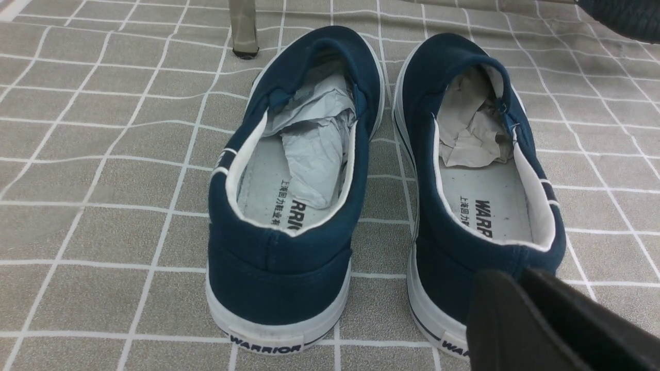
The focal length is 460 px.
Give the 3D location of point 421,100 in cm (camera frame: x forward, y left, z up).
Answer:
(27.7, -5.3, 5.4)

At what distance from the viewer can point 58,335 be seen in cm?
21.6

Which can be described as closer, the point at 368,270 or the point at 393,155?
the point at 368,270

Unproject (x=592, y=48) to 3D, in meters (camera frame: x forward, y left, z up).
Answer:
(0.474, -0.264, 0.145)

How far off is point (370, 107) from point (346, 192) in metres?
0.090

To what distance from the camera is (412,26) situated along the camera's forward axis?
0.476 m

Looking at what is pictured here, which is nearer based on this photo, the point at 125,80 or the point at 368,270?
the point at 368,270

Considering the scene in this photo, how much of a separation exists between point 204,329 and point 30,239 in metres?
0.113

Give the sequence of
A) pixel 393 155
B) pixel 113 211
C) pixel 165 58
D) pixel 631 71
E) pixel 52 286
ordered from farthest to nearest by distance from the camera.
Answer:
pixel 631 71 → pixel 165 58 → pixel 393 155 → pixel 113 211 → pixel 52 286

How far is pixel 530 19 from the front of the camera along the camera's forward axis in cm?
51.1

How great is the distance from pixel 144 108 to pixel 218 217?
0.622 feet

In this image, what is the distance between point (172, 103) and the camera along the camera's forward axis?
1.142 feet

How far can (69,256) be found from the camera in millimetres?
246

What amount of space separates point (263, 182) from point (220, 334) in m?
0.087

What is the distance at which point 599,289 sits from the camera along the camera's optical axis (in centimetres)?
26.3

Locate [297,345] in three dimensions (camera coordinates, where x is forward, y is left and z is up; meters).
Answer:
(0.218, 0.016, -0.072)

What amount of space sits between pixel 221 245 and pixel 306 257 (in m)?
0.037

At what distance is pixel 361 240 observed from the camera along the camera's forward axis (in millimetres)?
271

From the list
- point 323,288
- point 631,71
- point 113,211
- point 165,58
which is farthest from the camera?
point 631,71

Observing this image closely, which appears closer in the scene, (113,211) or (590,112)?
(113,211)

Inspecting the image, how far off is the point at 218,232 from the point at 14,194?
16.1 cm

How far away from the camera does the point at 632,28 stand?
0.332 metres

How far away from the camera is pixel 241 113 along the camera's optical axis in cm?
34.7
